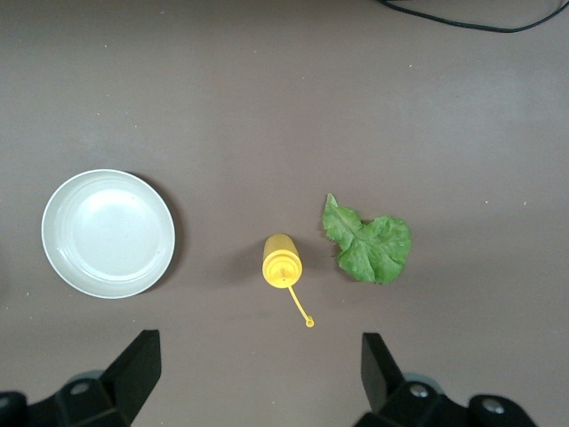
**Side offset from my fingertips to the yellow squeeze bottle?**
right 0.007 meters

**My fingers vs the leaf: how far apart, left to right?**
right 0.157 meters

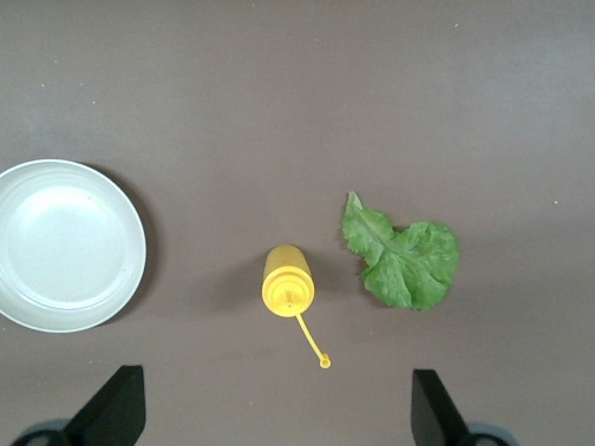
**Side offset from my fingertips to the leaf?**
right 0.136 meters

